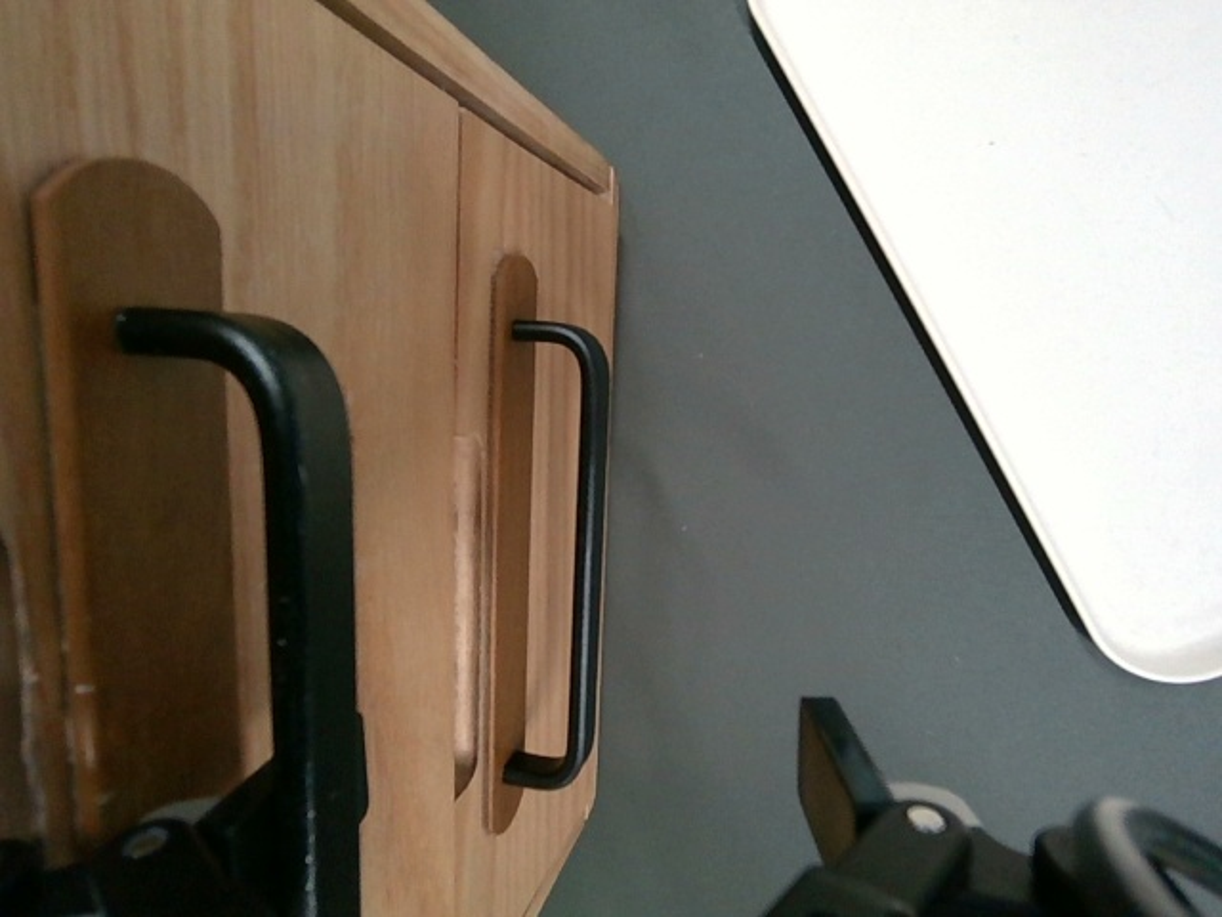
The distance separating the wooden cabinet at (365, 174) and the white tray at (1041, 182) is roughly 28.6 cm.
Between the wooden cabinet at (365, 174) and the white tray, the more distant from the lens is the white tray.
